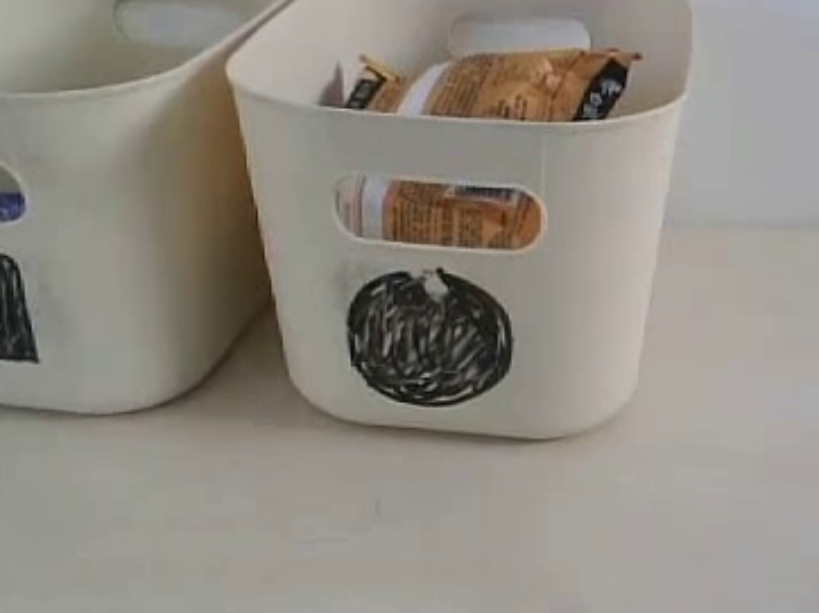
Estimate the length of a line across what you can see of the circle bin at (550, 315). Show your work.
Real size ~ 15.5 cm
Edge pixels: (255, 183), (661, 211)
Size in the image = sqrt((661 - 255)**2 + (211 - 183)**2) = 407 px
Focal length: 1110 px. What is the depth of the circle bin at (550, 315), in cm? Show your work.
Distance = focal length * real size / size in the image = 1110 * 15.5 / 407 = 42.3 cm
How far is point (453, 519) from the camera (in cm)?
43.6
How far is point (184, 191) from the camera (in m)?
0.451
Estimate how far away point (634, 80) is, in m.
0.571
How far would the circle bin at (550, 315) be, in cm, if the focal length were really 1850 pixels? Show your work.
Distance = focal length * real size / size in the image = 1850 * 15.5 / 407 = 70.5 cm
